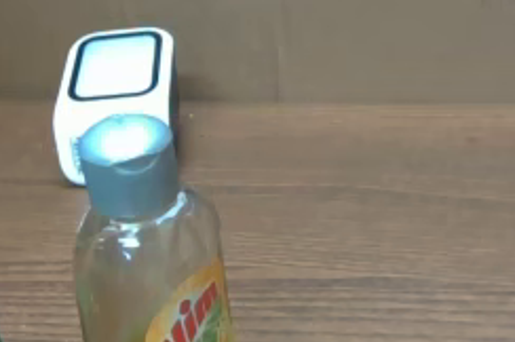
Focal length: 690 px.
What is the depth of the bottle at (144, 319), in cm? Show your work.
True span: about 5.1 cm
Edge pixels: (84, 329), (228, 307)
Span in the image = sqrt((228 - 84)^2 + (329 - 307)^2) = 146 px
Distance = focal length * true span / span in the image = 690 * 5.1 / 146 = 24.1 cm
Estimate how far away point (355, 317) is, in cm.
36.9
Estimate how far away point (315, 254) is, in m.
0.425
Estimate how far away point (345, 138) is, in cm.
56.7
